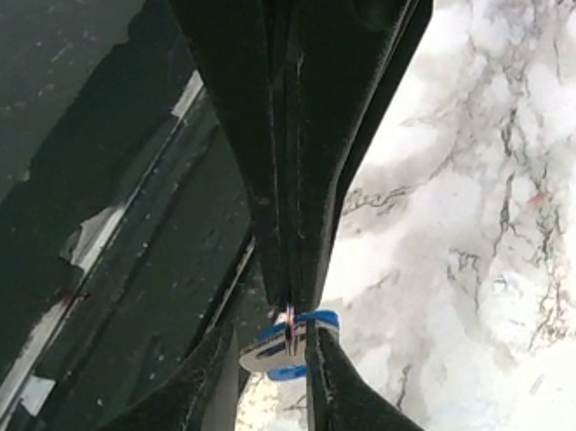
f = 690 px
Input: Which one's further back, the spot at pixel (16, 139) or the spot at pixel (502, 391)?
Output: the spot at pixel (16, 139)
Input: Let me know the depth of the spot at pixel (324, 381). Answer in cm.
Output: about 11.2cm
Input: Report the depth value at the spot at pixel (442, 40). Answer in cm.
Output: about 38.2cm
